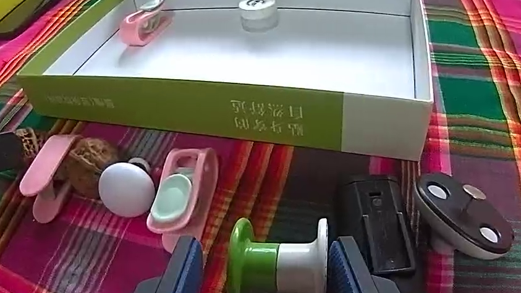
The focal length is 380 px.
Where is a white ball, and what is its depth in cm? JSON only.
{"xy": [126, 187], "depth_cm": 15.4}
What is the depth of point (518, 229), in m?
0.13
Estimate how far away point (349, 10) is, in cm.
26.6
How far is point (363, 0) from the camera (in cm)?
25.7
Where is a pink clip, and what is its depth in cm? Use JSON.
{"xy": [36, 185], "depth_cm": 15.7}
